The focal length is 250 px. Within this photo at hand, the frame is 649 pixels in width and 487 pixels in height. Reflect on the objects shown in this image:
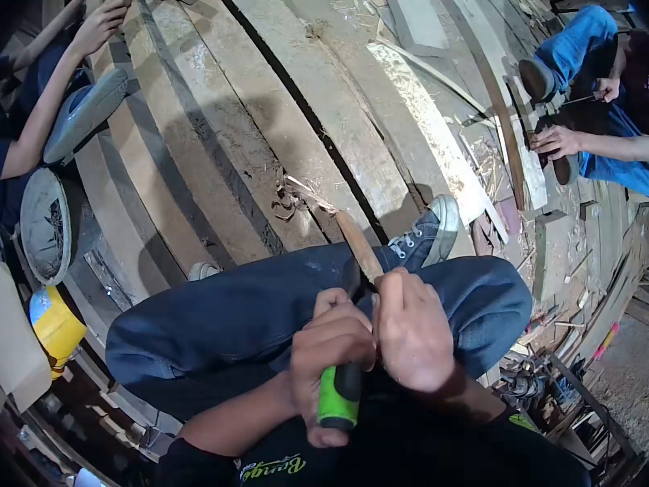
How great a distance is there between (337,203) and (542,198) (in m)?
0.61

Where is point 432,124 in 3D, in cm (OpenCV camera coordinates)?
(23.2, -26.0, 46.2)

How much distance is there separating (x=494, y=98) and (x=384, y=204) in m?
0.47

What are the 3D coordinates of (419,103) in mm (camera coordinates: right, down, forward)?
(203, -304, 452)

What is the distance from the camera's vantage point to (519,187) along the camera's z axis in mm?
520

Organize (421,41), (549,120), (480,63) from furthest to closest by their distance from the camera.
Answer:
(549,120) > (480,63) > (421,41)

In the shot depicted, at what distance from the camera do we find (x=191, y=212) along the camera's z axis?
450mm

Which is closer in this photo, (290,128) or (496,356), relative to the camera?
(496,356)

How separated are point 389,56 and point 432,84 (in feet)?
0.42

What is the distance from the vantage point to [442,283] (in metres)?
0.27

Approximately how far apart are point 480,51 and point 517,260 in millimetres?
623

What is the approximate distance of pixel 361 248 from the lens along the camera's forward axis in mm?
320

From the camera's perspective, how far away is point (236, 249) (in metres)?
0.43

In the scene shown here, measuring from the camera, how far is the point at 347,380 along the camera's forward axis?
16.2 centimetres

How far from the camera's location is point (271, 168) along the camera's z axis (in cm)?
40.0

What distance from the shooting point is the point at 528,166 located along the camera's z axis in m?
0.47

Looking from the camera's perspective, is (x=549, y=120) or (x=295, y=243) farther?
(x=549, y=120)

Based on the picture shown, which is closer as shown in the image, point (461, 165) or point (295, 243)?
point (295, 243)

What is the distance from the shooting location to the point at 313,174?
40.1cm

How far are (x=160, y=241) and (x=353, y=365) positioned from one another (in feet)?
1.81

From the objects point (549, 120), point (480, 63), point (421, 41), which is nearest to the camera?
point (421, 41)

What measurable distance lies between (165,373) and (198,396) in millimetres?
61

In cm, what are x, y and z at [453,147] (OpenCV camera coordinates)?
(28.8, -21.8, 48.0)
